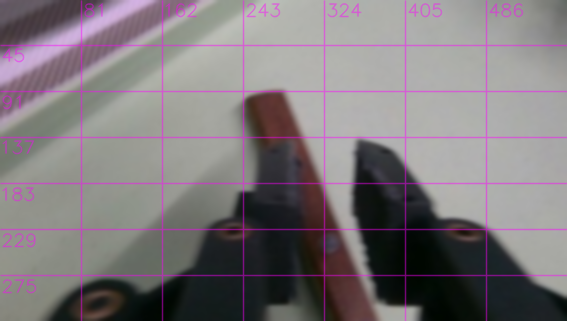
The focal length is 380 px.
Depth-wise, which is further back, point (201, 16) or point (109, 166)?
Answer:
point (201, 16)
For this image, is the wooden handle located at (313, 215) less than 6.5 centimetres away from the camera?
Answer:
no
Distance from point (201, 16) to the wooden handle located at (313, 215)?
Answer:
9.9 centimetres
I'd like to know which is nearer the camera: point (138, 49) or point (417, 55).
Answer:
point (138, 49)
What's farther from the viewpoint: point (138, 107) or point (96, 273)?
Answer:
point (138, 107)
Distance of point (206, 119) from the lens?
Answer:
13.9 centimetres
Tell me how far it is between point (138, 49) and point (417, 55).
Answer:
13.6 centimetres
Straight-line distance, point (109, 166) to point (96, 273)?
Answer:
3.4 centimetres
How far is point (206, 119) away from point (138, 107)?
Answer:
2.4 centimetres
